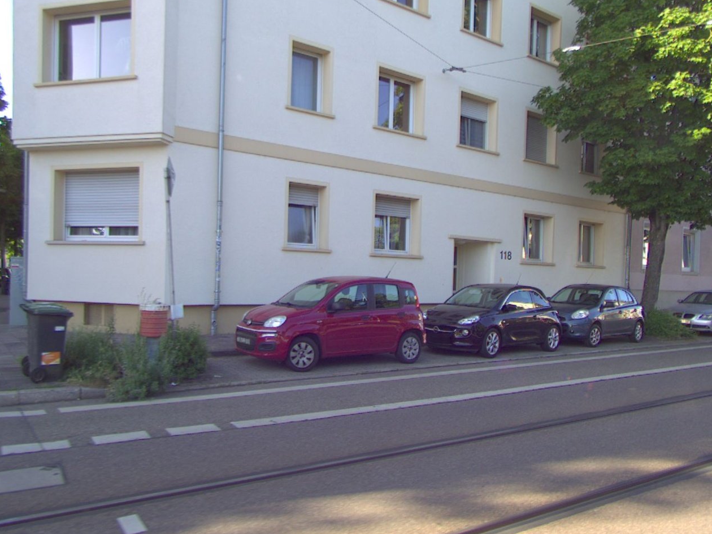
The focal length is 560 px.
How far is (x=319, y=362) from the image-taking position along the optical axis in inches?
376

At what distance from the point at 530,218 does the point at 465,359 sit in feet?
33.4

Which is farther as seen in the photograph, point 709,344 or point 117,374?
point 709,344

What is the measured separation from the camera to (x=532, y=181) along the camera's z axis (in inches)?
734

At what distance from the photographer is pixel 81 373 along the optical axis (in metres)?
6.90

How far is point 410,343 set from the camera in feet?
34.6

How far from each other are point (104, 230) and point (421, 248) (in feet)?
27.1

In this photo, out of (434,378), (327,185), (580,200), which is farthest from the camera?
(580,200)

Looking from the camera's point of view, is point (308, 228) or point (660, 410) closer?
point (660, 410)

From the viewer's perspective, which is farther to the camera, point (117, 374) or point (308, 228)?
point (308, 228)

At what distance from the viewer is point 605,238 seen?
2157cm

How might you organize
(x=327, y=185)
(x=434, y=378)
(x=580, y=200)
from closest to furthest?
(x=434, y=378) → (x=327, y=185) → (x=580, y=200)

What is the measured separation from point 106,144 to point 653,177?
45.9 feet

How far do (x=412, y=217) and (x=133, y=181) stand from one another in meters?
7.46

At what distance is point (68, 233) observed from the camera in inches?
467

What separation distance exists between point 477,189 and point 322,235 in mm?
5778

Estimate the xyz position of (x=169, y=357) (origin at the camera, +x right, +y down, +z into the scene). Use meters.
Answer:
(-2.49, 1.16, 7.19)

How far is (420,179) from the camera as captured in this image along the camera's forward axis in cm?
1556

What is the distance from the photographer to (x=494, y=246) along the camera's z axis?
17.5 meters

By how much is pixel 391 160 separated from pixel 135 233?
6.87 meters

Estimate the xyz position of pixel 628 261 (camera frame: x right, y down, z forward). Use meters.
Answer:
(10.64, -0.17, 22.92)

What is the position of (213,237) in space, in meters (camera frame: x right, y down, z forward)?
(-3.02, -0.60, 11.60)

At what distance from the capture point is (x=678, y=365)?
34.8ft
